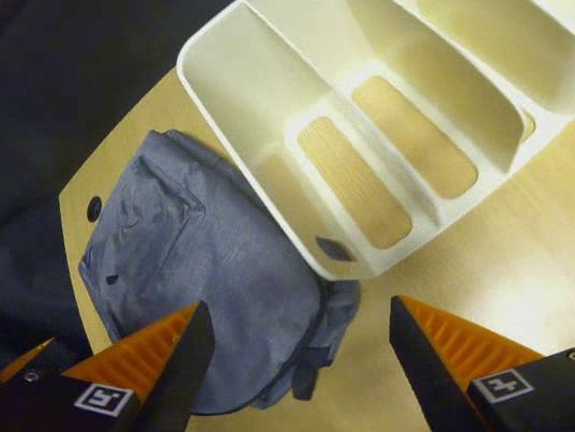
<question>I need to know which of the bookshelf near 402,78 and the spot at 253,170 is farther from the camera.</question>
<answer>the bookshelf near 402,78</answer>
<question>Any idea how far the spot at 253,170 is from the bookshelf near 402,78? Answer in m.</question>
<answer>0.225 metres</answer>
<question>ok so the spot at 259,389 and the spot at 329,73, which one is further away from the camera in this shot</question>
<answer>the spot at 329,73</answer>
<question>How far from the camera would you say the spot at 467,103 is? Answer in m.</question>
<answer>0.251 metres</answer>
